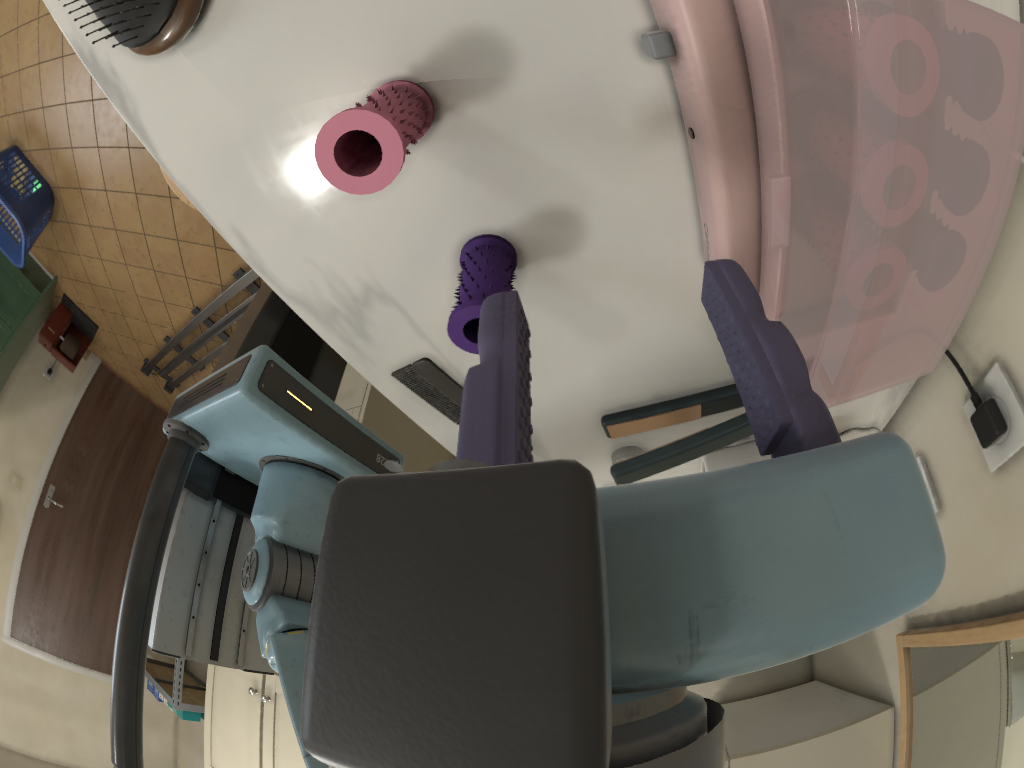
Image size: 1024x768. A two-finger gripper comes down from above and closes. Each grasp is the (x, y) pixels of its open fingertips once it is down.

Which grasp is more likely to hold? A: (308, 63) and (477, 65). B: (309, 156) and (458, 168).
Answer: B

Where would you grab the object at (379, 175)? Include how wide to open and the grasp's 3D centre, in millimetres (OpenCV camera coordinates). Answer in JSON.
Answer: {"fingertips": [[335, 87], [428, 172]], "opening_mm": 57, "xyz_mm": [-53, -105, 131]}

